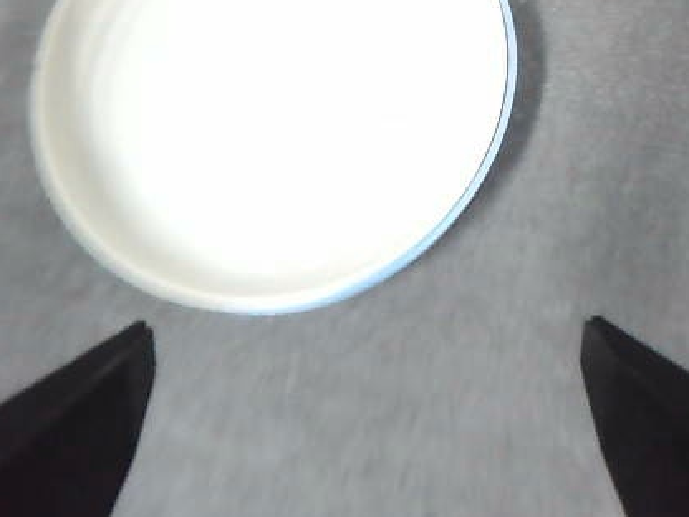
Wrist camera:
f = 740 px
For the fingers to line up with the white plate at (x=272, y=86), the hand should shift 4.4 cm left.
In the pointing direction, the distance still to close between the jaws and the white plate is 23.1 cm.
